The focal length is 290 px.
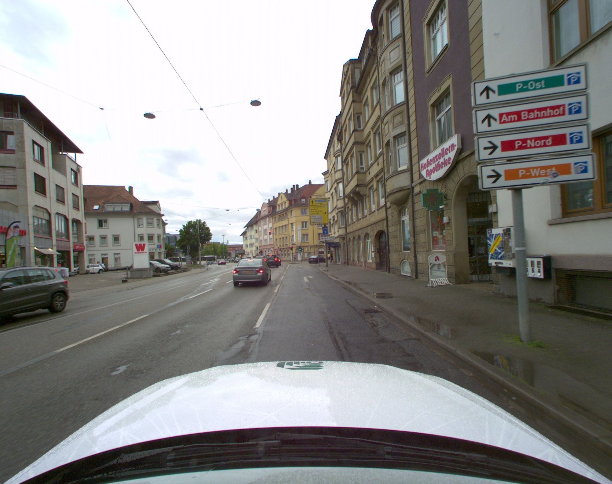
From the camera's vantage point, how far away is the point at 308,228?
2852 inches

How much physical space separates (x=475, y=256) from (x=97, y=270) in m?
46.1

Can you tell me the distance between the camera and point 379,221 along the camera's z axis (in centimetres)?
1965

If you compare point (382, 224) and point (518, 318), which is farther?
point (382, 224)

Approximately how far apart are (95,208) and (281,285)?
56.3m

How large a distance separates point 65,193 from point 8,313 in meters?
32.0

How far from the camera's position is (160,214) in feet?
190

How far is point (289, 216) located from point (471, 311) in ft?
230

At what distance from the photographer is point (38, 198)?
26268mm

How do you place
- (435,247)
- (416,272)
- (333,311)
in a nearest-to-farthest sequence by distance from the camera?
(333,311) < (435,247) < (416,272)

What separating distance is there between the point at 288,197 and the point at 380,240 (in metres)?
59.8

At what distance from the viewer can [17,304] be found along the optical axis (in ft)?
25.9

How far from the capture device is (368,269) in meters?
22.3

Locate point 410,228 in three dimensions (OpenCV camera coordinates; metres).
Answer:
(5.20, -0.64, 14.50)

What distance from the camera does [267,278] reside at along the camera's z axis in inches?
591

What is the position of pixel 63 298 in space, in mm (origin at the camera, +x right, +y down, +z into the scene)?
(-8490, 1968, 9649)

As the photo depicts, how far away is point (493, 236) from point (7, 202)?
3476 cm

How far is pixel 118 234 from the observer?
54576mm

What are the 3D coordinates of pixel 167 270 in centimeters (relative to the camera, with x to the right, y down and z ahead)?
(-1608, 328, 3247)

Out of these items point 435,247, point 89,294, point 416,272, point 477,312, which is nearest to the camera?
point 477,312

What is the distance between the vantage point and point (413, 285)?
457 inches

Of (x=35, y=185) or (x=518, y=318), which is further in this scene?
(x=35, y=185)

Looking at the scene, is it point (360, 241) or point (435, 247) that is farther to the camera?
point (360, 241)
